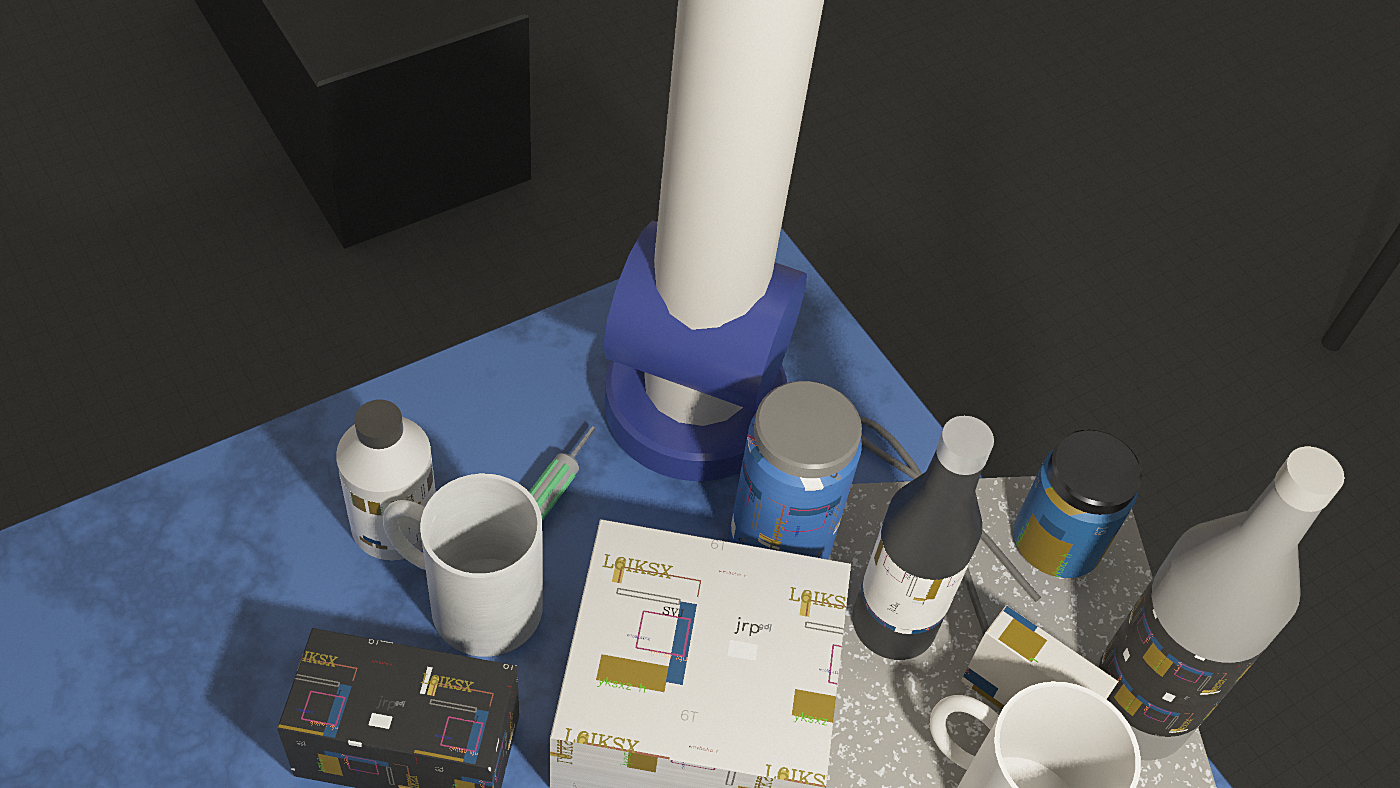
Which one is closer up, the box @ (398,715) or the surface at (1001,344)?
The box @ (398,715).
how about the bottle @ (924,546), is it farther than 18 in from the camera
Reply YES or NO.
YES.
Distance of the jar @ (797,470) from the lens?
37.8 in.
